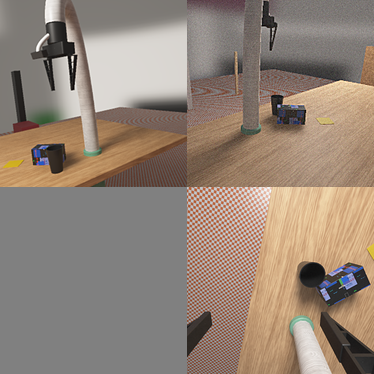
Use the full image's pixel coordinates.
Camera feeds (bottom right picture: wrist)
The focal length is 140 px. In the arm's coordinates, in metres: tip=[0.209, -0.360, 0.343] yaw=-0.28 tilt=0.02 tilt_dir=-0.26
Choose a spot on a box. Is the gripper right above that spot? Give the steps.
Box: at (343, 283)
Spot straight below the gripper: (271, 264)
Offset right in the picture ≈ 0.207 m
Offset up in the picture ≈ -0.044 m
Picture right, in the arm's axes = (cos(yaw), sin(yaw)) = (cos(-0.28), sin(-0.28)) = (0.961, -0.276)
Picture up, in the arm's axes = (-sin(yaw), cos(yaw)) = (0.276, 0.961)
Move = offset right * picture right + offset up * picture up = 0.207 * (0.961, -0.276) + (-0.044) * (0.276, 0.961) = (0.187, -0.099) m
Goal = tip + move = (0.209, -0.360) + (0.187, -0.099) = (0.396, -0.459) m
Distance to move = sqrt(0.187^2 + (-0.099)^2) = 0.212 m
Lined up (within 0.02 m)? 0.212 >= 0.02, so no
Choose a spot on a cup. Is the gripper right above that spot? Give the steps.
Cup: at (311, 273)
Spot straight below the gripper: (271, 264)
Offset right in the picture ≈ 0.128 m
Offset up in the picture ≈ -0.029 m
Picture right, in the arm's axes = (cos(yaw), sin(yaw)) = (cos(-0.28), sin(-0.28)) = (0.961, -0.276)
Picture up, in the arm's axes = (-sin(yaw), cos(yaw)) = (0.276, 0.961)
Move = offset right * picture right + offset up * picture up = 0.128 * (0.961, -0.276) + (-0.029) * (0.276, 0.961) = (0.115, -0.063) m
Goal = tip + move = (0.209, -0.360) + (0.115, -0.063) = (0.324, -0.423) m
Distance to move = sqrt(0.115^2 + (-0.063)^2) = 0.131 m
Lined up (within 0.02 m)? 0.131 >= 0.02, so no
